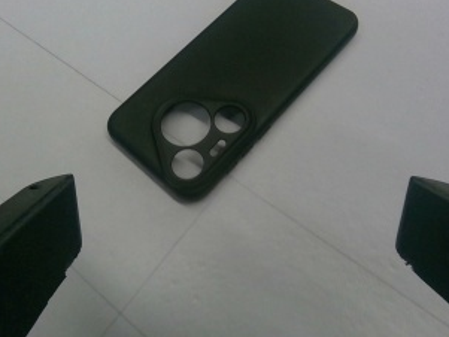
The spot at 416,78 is 0.0 inches above the table.
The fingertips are 2.6 inches off the table.
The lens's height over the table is 6.9 inches.
